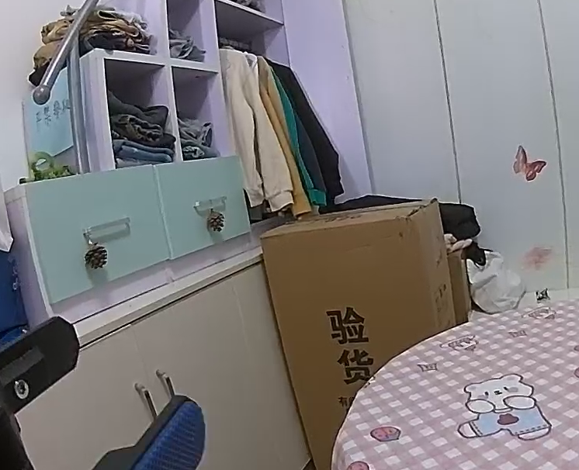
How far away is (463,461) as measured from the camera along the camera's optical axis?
34.7 cm

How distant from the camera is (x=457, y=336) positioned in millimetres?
629

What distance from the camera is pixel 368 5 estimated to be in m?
1.767

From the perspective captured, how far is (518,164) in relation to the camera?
5.289ft

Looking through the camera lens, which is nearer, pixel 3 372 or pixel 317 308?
pixel 3 372

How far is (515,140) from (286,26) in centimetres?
102.0

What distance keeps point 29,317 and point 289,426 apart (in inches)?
32.66

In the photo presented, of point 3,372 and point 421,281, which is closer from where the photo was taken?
point 3,372

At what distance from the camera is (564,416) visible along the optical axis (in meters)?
0.363

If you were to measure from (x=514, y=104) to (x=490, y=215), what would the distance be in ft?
1.433

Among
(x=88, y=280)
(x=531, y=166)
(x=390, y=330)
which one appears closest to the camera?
(x=88, y=280)

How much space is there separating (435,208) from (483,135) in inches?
21.00

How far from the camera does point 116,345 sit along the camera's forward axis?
34.57 inches

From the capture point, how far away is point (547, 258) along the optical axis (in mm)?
1614

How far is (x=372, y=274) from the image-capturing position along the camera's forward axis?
1.189m

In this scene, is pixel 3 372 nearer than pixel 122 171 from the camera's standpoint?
Yes

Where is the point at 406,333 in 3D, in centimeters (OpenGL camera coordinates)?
(29.6, -25.5, -118.6)

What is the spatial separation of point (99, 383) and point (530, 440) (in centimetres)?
74.7

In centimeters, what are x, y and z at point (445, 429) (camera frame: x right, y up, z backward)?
(14.1, -18.4, -40.8)

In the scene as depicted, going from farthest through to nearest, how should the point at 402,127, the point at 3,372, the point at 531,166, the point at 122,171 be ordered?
1. the point at 402,127
2. the point at 531,166
3. the point at 122,171
4. the point at 3,372

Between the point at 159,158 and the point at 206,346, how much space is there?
0.484m

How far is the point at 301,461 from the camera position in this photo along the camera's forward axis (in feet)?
4.566

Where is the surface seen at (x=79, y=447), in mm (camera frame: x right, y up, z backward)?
(-399, -365, -746)
